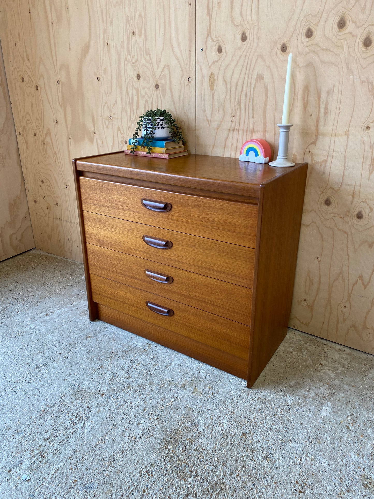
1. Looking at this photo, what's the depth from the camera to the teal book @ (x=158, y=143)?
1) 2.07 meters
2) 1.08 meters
1) 2.07 meters
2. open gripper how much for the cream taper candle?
0.02 meters
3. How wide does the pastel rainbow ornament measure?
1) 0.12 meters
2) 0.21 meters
1) 0.12 meters
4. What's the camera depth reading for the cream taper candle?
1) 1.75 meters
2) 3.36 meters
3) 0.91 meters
1) 1.75 meters
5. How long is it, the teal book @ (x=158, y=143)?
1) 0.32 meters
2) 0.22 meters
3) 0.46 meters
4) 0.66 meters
2) 0.22 meters
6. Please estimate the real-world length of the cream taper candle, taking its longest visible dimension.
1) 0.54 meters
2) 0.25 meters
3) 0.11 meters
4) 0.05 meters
2) 0.25 meters
